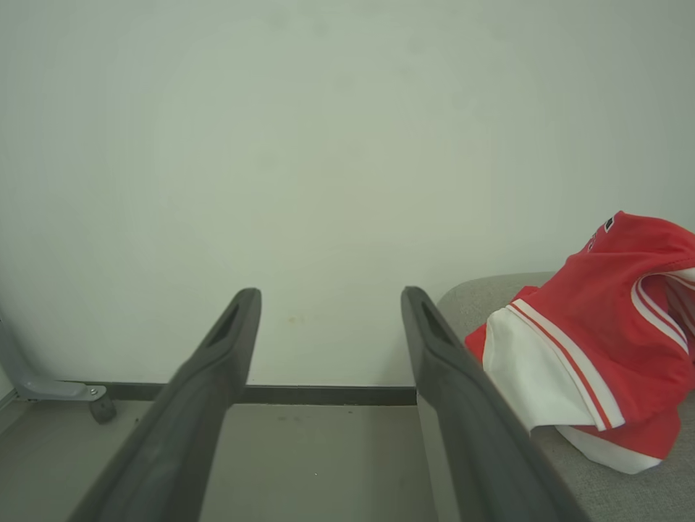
Which is more close to camera, the surface at x=238, y=338 or the surface at x=615, y=447? Use a full sentence.
Between the surface at x=238, y=338 and the surface at x=615, y=447, the one that comes first in depth is the surface at x=238, y=338.

Could you estimate how far the surface at x=193, y=416 is from the camera? Use a full sentence.
Seen from the camera, the surface at x=193, y=416 lies at a depth of 7.1 cm.

Which one is deeper in the image, the surface at x=559, y=457 or the surface at x=255, y=105? Use a full sentence.
Of the two, the surface at x=255, y=105 and the surface at x=559, y=457, the farther is the surface at x=255, y=105.

Distance of the surface at x=193, y=416 relative to the surface at x=60, y=344? Use a full sentence.
Between the surface at x=60, y=344 and the surface at x=193, y=416, the distance is 91.4 cm.

Work out which of the surface at x=583, y=334 and the surface at x=60, y=344 is closer to the camera. Use a full sentence.
Between the surface at x=583, y=334 and the surface at x=60, y=344, the lens is nearest to the surface at x=583, y=334.

